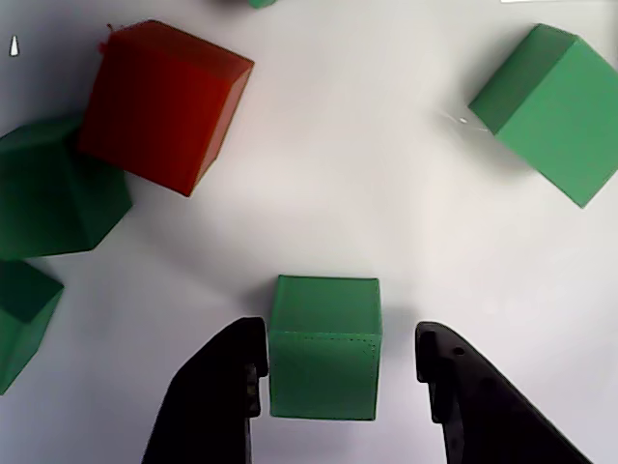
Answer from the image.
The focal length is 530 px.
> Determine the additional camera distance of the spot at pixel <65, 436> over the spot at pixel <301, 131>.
About 3.1 cm further away.
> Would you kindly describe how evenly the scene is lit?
Unevenly, darker towards the left.
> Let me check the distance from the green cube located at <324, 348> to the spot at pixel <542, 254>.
It's about 4.9 cm.
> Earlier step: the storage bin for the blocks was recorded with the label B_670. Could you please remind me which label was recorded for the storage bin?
The storage bin was recorded with the label B_670.
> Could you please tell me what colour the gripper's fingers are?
They are black.
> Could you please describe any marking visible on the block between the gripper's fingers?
A thin, dark dotted line runs along the edge between its two visible faces.
